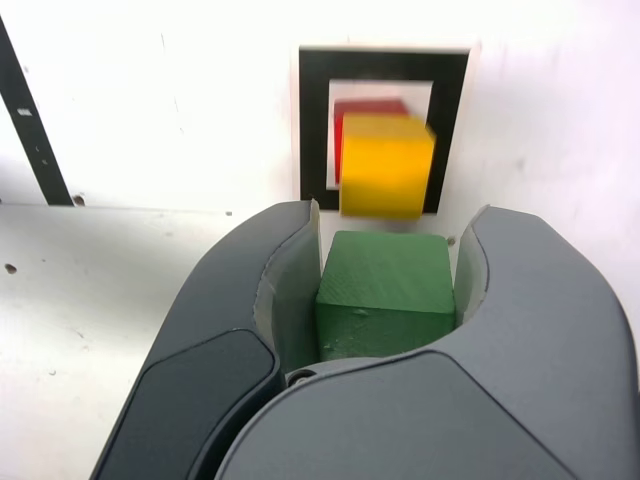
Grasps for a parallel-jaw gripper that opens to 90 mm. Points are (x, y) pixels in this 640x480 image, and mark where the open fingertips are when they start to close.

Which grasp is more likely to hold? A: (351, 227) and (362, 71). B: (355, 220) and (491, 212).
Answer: A

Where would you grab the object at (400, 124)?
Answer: [[320, 156], [438, 161]]

